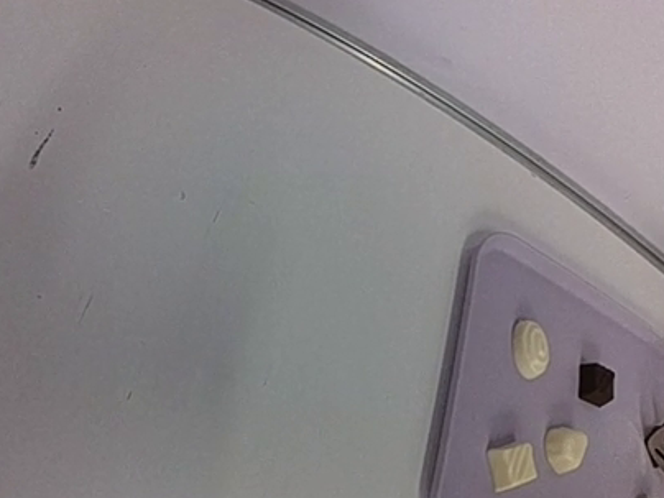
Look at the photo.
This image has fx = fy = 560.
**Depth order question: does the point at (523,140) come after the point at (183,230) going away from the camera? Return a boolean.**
True

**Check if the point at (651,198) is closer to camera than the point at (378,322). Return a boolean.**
False

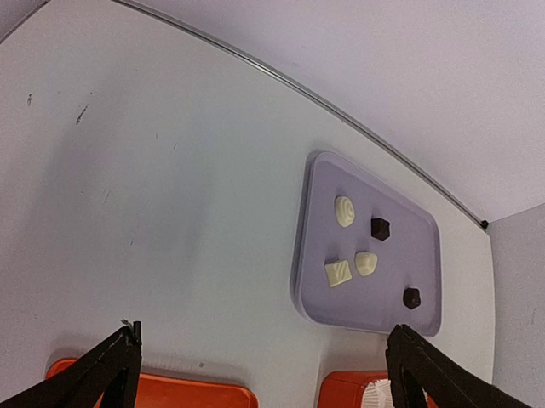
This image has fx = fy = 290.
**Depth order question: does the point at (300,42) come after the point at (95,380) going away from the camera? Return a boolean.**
True

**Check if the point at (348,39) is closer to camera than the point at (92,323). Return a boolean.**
False

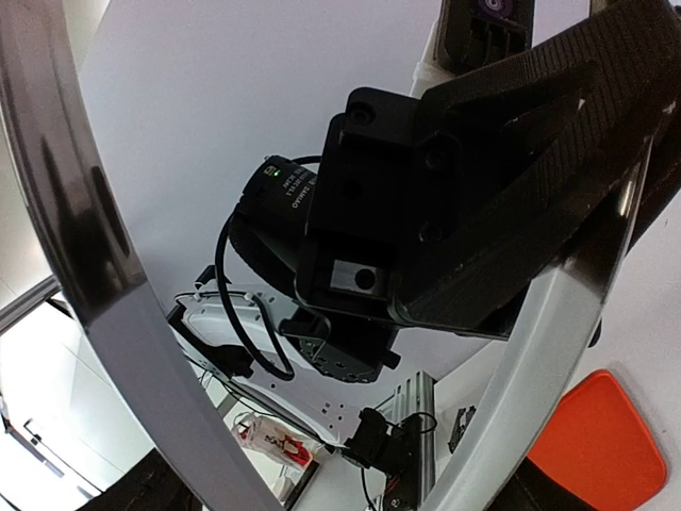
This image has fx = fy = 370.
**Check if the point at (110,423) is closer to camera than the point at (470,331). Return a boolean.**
False

